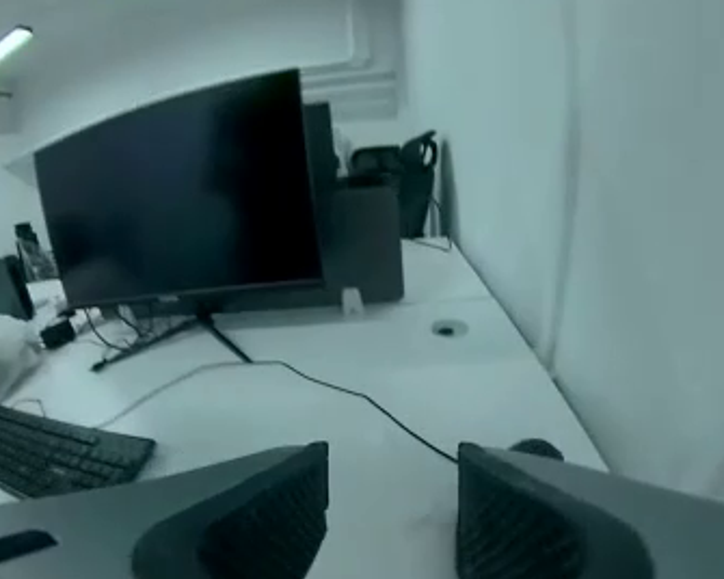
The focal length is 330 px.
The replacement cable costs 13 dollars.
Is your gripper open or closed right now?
It's open.
Please compute the straight-line distance between point (675,275) and the large dark monitor @ (184,193). (in centimeters) Number only.
66.5
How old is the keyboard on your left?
I can't tell from the photo.
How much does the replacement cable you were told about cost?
13 dollars.
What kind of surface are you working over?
I'm working over a white desk next to a plain wall.
